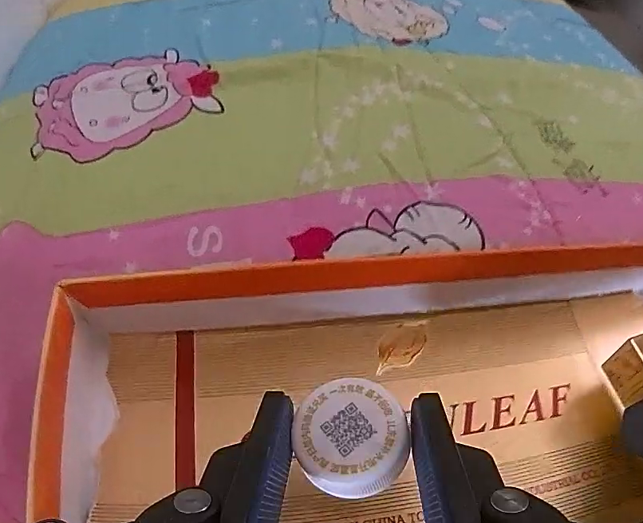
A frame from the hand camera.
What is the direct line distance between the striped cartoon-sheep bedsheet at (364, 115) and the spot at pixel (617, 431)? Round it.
approximately 19 cm
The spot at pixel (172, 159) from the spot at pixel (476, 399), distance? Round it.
approximately 17 cm
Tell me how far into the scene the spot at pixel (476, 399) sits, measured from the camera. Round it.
approximately 15 cm
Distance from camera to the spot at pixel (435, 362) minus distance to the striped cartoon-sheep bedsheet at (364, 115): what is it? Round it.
approximately -9 cm
